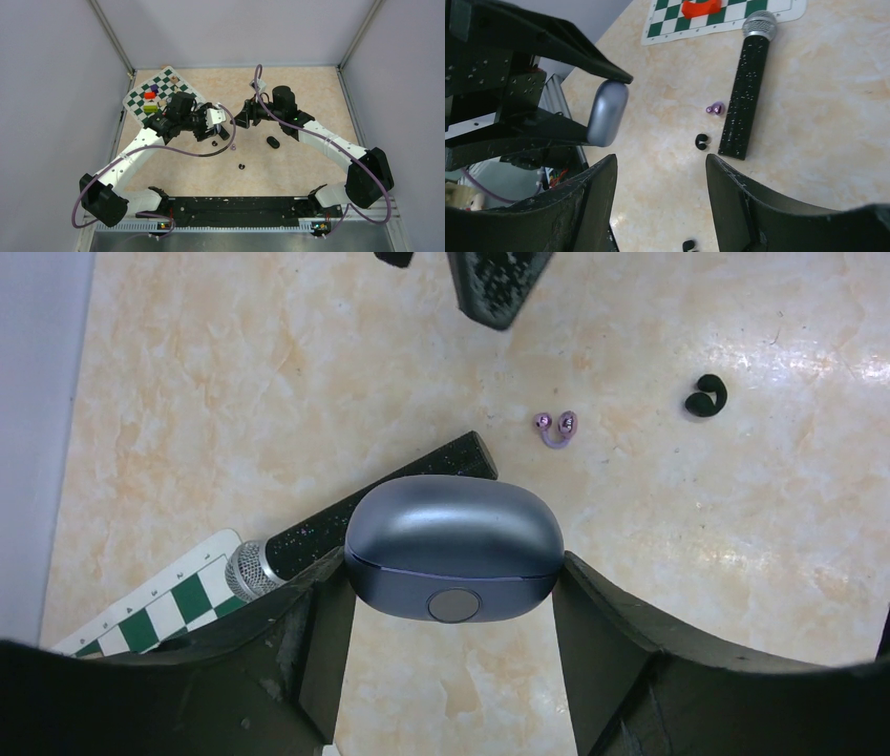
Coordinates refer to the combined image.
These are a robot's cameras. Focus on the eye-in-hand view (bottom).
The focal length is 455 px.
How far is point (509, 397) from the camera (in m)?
0.334
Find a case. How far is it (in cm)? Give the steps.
Pixel: (454, 540)
Edges: (344, 548), (563, 548)
Apparent size = 563 - 344 = 219 px
Actual size ≈ 5.9 cm
Depth = focal length * actual size / apparent size = 455 * 5.9 / 219 = 12.3 cm
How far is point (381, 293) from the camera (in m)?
0.364
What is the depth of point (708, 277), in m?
0.295
